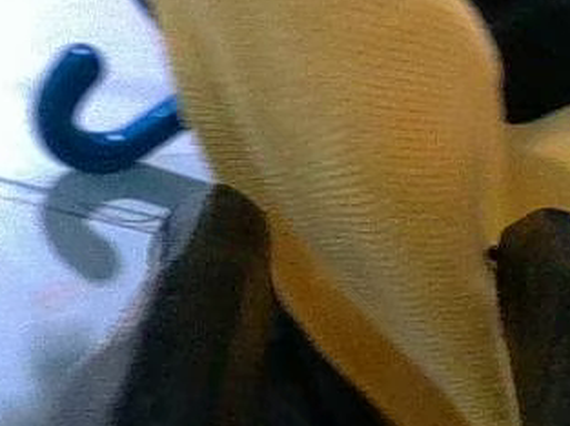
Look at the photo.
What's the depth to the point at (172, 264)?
Estimated at 0.078 m.
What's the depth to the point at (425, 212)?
Estimated at 0.086 m.
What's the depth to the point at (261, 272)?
Estimated at 0.084 m.
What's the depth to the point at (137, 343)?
Estimated at 0.068 m.
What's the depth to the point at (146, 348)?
Estimated at 0.067 m.
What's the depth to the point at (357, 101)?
Estimated at 0.080 m.
